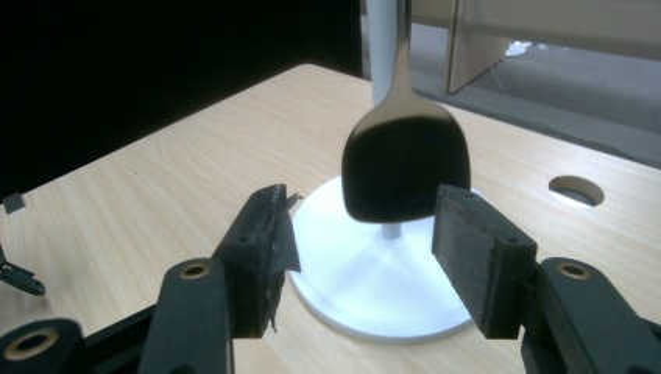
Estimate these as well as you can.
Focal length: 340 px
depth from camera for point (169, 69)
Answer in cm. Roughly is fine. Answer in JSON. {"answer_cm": 100}
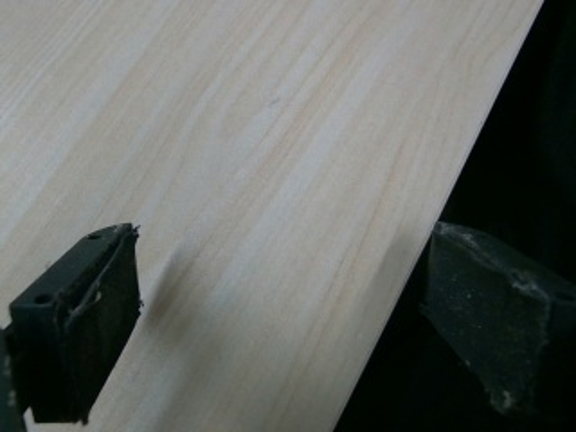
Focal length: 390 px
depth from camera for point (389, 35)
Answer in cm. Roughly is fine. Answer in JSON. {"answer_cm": 13}
